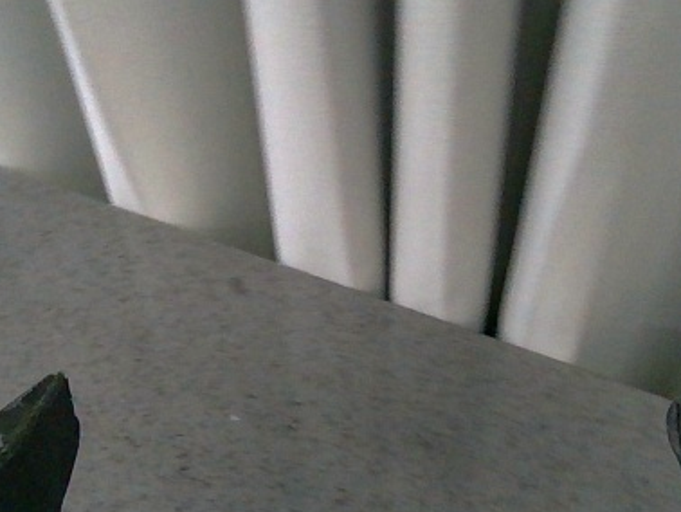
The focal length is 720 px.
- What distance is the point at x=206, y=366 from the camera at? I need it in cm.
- 37.1 centimeters
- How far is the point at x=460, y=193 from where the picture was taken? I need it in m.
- 0.315 meters
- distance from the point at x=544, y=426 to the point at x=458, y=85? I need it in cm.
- 16.6 centimeters
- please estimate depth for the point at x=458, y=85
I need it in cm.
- 26.9 centimeters
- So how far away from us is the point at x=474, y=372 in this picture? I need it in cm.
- 36.4 centimeters
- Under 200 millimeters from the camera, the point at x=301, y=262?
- no
